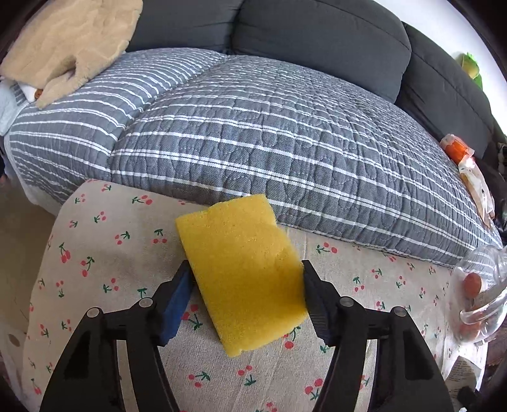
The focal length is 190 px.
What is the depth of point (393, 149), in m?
0.170
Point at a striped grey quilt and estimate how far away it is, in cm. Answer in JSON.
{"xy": [269, 133], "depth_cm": 15.4}
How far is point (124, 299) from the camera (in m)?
0.100
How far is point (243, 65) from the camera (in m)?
0.311
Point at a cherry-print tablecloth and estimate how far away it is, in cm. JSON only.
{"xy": [101, 254], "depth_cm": 11.3}
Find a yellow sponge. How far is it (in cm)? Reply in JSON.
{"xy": [243, 269], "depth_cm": 9.8}
